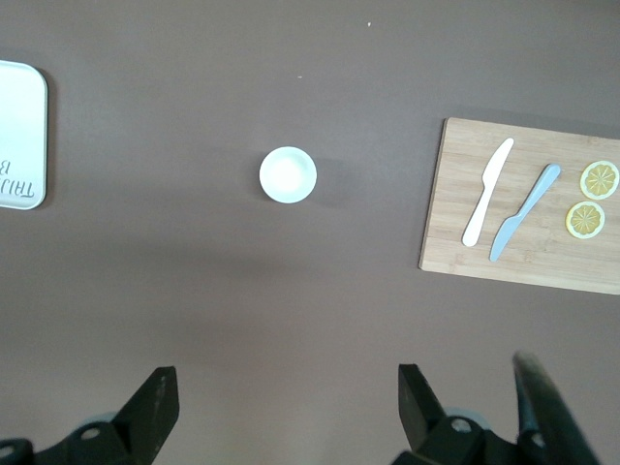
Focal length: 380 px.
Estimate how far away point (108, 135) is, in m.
0.581
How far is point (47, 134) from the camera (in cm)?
58.1
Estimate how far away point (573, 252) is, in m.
0.593
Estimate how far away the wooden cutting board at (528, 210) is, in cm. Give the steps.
True span ≈ 23.8 cm
Edges: (519, 282), (539, 130)
Apparent span = √((539 - 519)² + (282 - 130)²) = 153 px
Distance = focal length · true span / apparent span = 380 · 23.8 / 153 = 59.1 cm
